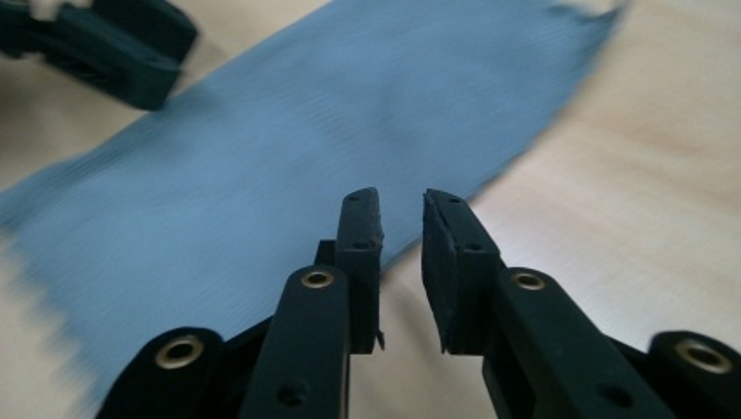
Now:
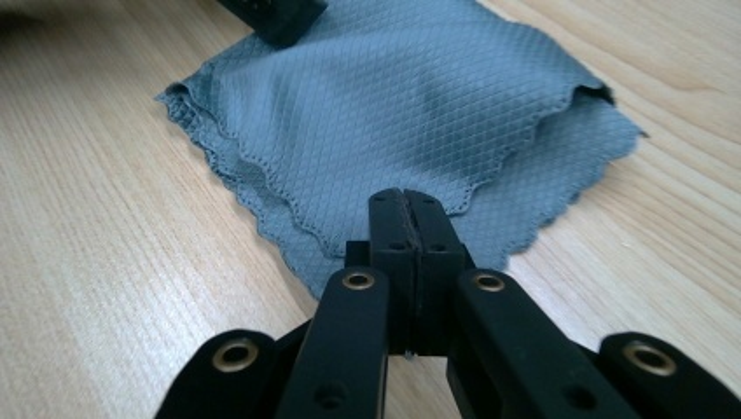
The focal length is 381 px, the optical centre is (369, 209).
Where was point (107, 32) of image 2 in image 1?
[36, 97]
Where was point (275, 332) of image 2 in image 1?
hidden
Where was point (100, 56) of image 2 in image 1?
[29, 121]
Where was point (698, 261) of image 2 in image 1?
[556, 251]
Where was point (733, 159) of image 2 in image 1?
[598, 150]
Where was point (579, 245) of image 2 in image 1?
hidden
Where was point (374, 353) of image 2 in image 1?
on the gripper
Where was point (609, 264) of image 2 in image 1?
hidden
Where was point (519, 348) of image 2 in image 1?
on the gripper
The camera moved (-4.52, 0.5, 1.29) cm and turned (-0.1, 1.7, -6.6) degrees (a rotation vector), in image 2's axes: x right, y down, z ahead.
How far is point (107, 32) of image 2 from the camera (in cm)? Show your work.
Match in image 1: (36, 97)
Lens distortion: small
Corrected for the turn = (36, 97) rotated by (0.1, -1.7, 6.6) degrees = (31, 54)
Parallax in x = 31 - 107 = -76 px
Pixels from centre = 31 - 369 = -338 px
Depth = (focal length · move right - pixels from centre · move ahead) / parallax = (381 · (-4.52) - (-338) · 1.29) / (-76) = (-1722.12 - (-436.02)) / (-76) = -1286.1 / (-76) = 16.9 cm
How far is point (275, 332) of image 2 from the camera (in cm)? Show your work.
Match in image 1: hidden, so can't triangulate
Depth by eye ≈ 10.7 cm
